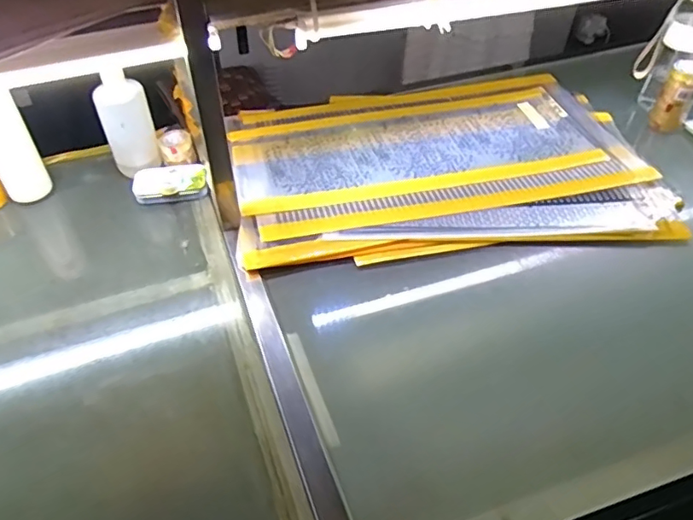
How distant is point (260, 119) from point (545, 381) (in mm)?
614

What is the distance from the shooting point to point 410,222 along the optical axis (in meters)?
0.770

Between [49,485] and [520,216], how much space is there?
2.173 ft

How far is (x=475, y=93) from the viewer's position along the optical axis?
1.024 metres

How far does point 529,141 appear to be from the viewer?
911 millimetres

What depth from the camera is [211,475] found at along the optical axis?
0.525 metres

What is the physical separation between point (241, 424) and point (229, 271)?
8.61 inches

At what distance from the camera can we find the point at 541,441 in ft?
1.927

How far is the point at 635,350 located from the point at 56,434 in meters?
0.669

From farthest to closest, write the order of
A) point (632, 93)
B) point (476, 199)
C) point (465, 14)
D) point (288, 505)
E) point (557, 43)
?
1. point (557, 43)
2. point (632, 93)
3. point (476, 199)
4. point (465, 14)
5. point (288, 505)

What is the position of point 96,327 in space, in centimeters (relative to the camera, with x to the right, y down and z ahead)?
(-30.6, 8.2, 63.9)

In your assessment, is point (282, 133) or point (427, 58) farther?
point (427, 58)

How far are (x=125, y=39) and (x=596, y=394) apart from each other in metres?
0.664

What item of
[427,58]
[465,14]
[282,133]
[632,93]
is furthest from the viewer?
[427,58]

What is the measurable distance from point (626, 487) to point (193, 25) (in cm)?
64.4

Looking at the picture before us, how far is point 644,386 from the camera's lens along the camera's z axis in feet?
2.075

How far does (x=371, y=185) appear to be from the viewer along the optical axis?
829mm

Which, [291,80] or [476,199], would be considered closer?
[476,199]

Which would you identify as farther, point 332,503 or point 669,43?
point 669,43

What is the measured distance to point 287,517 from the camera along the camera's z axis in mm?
498

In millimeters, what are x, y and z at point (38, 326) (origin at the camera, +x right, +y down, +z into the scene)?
(-373, 80, 631)

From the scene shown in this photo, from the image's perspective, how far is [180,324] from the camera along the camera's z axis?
90.1 cm

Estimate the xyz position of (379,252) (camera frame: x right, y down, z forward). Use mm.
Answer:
(42, -10, 734)
